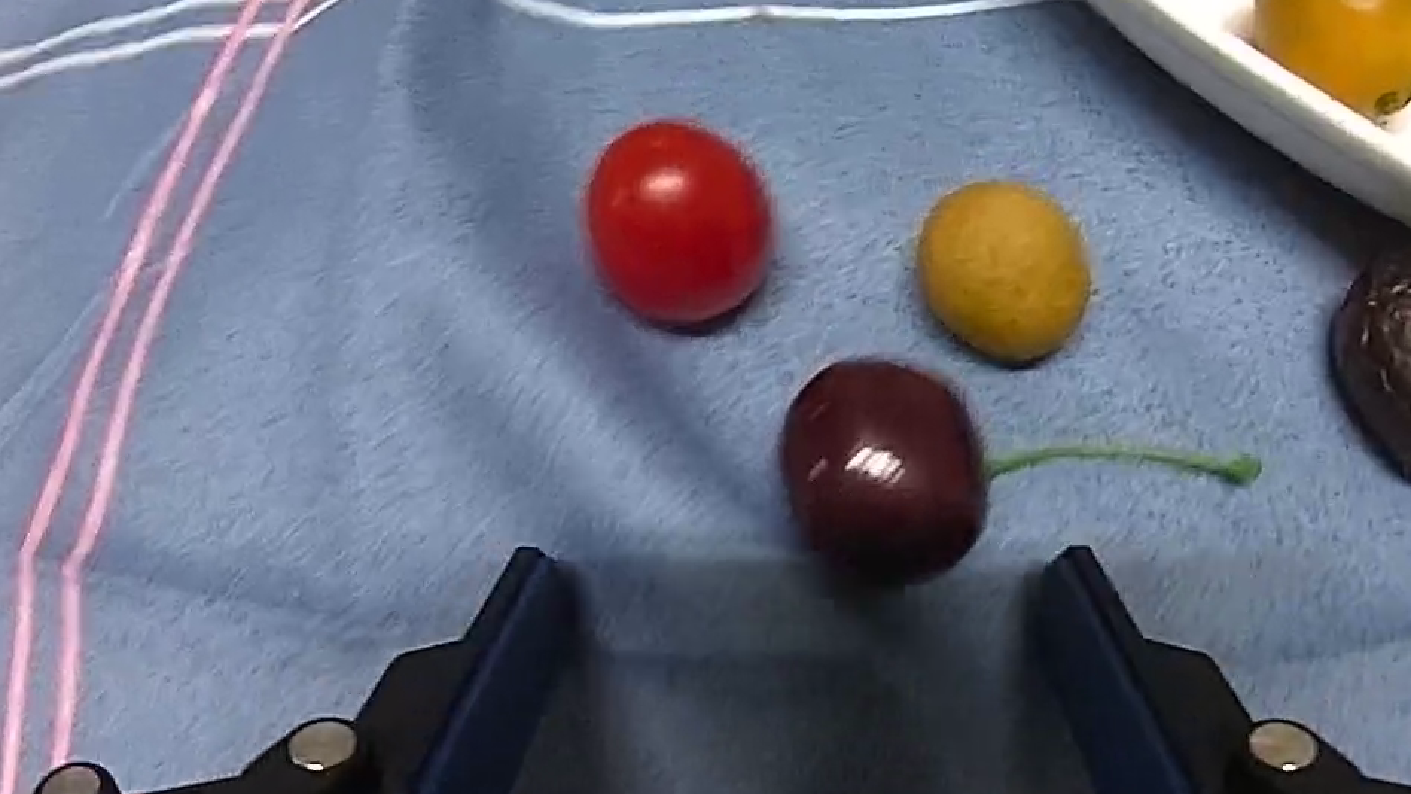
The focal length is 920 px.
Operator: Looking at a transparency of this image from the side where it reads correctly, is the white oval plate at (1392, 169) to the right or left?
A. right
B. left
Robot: A. right
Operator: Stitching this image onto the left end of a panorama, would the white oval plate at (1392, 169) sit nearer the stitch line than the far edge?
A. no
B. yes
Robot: B. yes
